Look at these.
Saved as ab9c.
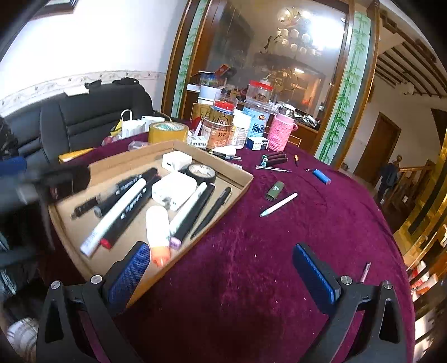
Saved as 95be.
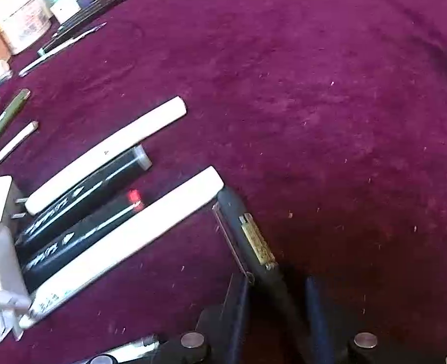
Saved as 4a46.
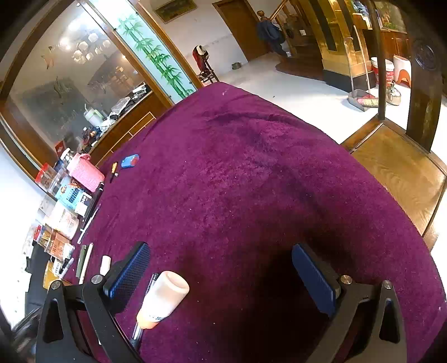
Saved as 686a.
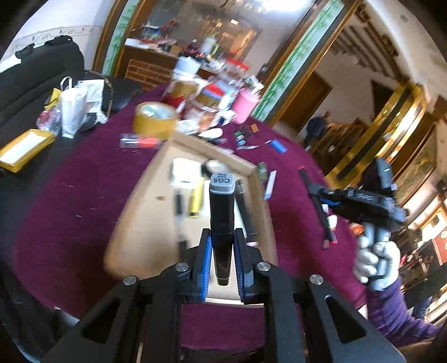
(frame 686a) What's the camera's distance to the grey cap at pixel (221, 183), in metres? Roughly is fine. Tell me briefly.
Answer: 0.10 m.
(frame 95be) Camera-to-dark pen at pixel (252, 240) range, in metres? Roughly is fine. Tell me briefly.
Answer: Estimated at 0.13 m.
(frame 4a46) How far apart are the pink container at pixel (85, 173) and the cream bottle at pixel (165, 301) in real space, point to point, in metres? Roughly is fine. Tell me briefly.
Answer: Approximately 0.54 m.
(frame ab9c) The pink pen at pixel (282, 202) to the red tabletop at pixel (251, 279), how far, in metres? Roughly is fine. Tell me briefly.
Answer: About 0.19 m.
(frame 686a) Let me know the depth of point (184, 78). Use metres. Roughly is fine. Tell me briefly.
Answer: That's 0.43 m.
